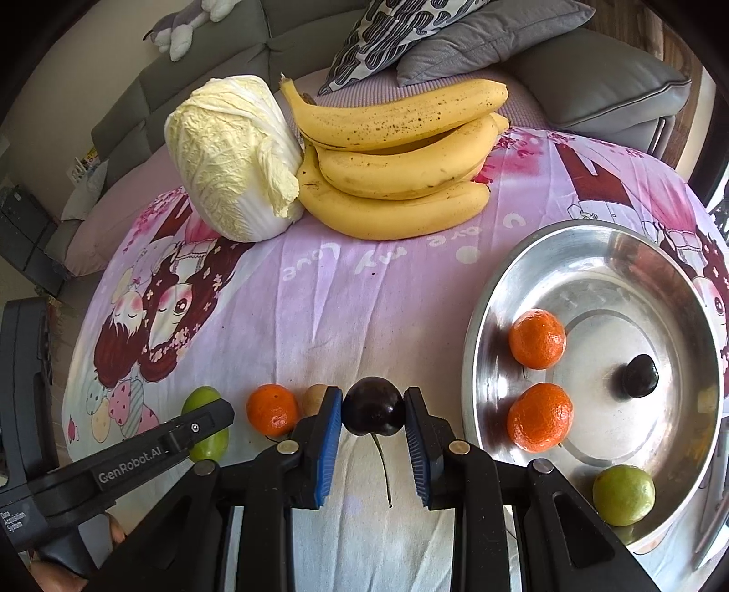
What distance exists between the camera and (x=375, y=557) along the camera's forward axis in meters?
0.131

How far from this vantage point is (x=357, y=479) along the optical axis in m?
0.159

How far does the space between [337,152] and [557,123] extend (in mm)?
343

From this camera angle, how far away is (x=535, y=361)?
0.470 ft

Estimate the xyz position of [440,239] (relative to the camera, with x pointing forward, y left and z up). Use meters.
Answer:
(0.222, -0.059, 0.068)

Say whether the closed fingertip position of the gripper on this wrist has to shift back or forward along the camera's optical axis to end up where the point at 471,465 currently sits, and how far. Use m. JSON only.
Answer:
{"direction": "back", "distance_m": 0.061}

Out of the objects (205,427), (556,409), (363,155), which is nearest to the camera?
(556,409)

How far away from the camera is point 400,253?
0.226 metres

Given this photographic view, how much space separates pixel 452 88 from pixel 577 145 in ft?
0.749

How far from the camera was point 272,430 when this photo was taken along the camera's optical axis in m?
0.165

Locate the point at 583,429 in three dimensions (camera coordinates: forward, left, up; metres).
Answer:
(0.135, -0.142, -0.072)

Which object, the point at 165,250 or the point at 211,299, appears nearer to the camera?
the point at 211,299

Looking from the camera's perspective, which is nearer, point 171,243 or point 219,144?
point 219,144

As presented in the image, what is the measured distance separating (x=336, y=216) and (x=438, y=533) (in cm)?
24.7

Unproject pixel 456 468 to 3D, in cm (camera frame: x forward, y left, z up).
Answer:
(7.1, -2.6, -4.3)

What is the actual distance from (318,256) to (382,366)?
4.53 inches

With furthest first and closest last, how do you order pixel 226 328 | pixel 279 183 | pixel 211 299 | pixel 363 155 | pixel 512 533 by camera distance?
1. pixel 211 299
2. pixel 226 328
3. pixel 363 155
4. pixel 279 183
5. pixel 512 533

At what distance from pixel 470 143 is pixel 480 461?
0.724 feet

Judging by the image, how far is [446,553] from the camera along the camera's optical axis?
0.123 metres

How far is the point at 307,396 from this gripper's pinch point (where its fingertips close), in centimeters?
6.4

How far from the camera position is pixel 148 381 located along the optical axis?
24.0 centimetres

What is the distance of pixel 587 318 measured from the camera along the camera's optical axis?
0.532ft

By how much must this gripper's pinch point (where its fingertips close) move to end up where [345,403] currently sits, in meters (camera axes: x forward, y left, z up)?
(-0.013, 0.012, 0.001)

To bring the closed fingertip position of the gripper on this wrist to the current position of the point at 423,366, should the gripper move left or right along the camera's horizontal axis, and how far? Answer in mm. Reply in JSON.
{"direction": "right", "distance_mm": 34}

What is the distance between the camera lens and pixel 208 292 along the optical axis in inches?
10.47

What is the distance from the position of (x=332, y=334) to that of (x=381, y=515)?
0.133 metres

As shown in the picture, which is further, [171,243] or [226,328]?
[171,243]
